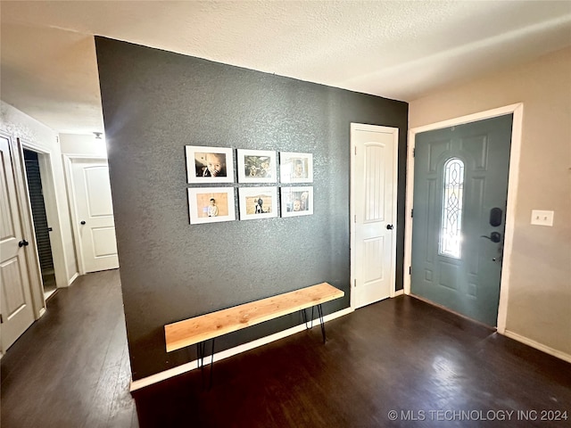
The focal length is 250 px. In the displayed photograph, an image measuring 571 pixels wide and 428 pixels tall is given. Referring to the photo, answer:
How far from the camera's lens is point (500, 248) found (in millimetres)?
2312

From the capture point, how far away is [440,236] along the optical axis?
9.14 ft

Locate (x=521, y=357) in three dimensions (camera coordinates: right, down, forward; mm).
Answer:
(1944, 1180, 2021)

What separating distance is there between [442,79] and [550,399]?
2.63 meters

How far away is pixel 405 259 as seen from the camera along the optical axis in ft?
10.5

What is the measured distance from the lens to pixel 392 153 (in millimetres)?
2951

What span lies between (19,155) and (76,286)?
2.06m

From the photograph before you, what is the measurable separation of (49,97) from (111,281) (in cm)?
271

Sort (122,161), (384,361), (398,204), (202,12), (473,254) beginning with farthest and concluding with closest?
(398,204) → (473,254) → (384,361) → (122,161) → (202,12)

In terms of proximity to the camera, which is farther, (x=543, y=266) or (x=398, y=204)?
(x=398, y=204)

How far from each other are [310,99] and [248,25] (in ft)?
3.22

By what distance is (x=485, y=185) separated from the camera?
237 cm

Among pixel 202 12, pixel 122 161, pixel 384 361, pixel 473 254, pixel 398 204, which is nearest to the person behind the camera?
pixel 202 12

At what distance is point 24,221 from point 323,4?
357 cm

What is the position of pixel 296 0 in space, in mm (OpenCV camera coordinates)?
(59, -1136, 1305)

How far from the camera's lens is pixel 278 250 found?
2.32m

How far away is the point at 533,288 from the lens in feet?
6.96

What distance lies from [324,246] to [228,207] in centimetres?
111

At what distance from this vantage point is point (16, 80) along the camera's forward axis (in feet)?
6.95

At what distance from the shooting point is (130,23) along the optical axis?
56.7 inches

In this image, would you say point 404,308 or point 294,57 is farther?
point 404,308

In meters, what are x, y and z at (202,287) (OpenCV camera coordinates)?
(-0.68, 0.60, 1.99)

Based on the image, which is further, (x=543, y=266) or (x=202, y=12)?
(x=543, y=266)
